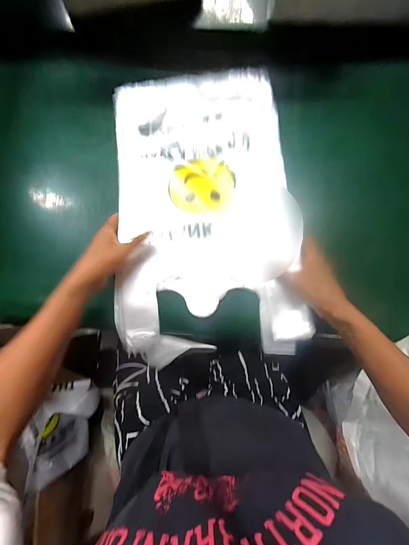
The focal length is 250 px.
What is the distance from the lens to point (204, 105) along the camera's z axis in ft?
1.483

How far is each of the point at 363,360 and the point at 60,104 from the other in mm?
700

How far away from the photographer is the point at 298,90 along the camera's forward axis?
1.541 ft

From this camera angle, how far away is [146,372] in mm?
520

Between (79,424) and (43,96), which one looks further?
(79,424)

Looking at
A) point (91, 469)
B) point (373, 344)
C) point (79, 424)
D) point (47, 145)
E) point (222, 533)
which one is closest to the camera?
point (222, 533)

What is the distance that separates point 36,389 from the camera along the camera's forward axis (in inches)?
11.48

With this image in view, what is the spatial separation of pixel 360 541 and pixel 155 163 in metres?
0.535

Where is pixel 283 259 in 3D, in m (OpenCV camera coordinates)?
(0.126, -0.021, 0.402)

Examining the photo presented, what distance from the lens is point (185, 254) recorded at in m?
0.439

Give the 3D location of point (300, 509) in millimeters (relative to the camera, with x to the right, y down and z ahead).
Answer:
(83, 205, 216)

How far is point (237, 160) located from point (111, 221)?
0.242 meters

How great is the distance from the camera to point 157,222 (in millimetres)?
444

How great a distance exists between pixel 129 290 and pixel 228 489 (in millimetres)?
296

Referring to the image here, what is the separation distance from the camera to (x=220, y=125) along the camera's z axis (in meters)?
0.451

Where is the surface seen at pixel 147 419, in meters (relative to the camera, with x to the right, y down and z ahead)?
(-0.108, 0.277, 0.471)

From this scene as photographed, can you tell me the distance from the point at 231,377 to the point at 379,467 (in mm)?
274

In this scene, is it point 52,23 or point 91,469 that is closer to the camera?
point 52,23

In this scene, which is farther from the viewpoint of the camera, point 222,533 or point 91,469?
point 91,469

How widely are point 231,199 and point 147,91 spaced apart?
0.834ft

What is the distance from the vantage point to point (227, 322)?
554 mm

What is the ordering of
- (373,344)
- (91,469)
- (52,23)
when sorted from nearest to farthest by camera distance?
(373,344) → (52,23) → (91,469)

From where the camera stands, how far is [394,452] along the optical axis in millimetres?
414
